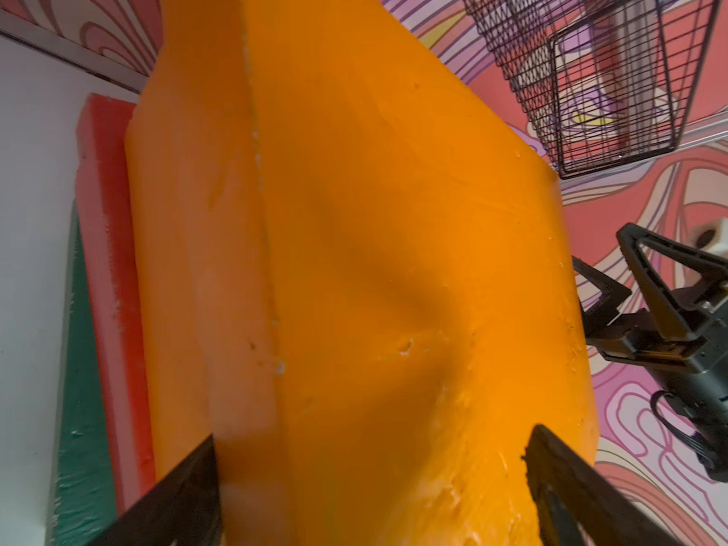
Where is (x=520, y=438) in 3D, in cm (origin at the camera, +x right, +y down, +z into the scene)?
(7.5, 7.4, 14.4)

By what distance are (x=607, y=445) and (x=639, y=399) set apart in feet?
0.335

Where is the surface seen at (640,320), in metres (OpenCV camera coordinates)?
(0.270, 0.043, 0.285)

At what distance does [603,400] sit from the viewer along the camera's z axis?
572mm

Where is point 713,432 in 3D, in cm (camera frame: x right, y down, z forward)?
(29.1, 12.4, 24.2)

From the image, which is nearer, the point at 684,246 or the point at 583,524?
the point at 583,524

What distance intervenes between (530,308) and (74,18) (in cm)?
49.5

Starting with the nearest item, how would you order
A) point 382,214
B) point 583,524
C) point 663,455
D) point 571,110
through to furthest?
1. point 583,524
2. point 382,214
3. point 571,110
4. point 663,455

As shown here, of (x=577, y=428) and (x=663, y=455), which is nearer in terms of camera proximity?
(x=577, y=428)

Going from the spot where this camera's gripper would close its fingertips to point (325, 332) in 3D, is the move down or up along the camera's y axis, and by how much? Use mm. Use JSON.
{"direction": "up", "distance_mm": 35}

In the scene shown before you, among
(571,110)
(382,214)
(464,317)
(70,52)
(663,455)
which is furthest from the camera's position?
(663,455)

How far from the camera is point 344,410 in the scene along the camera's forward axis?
0.078m

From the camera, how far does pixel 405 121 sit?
115 mm

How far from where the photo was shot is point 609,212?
0.598 meters

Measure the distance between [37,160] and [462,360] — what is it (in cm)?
40.9

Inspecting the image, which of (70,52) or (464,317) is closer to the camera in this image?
(464,317)

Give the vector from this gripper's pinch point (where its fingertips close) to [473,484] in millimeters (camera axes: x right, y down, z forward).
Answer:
(36, 23, 16)

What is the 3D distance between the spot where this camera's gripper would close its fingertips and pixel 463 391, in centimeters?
4.1

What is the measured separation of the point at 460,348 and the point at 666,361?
0.796 ft

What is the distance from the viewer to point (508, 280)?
16.4cm

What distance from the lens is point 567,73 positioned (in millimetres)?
400

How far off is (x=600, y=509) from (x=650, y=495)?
0.715 metres

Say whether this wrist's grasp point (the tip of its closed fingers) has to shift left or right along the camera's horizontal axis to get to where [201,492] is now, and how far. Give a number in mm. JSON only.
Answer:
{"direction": "left", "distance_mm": 45}

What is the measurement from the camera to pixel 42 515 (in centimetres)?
27.1

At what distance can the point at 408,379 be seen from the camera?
0.316 feet

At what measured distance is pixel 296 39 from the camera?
0.270 ft

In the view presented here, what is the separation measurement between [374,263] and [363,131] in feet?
0.131
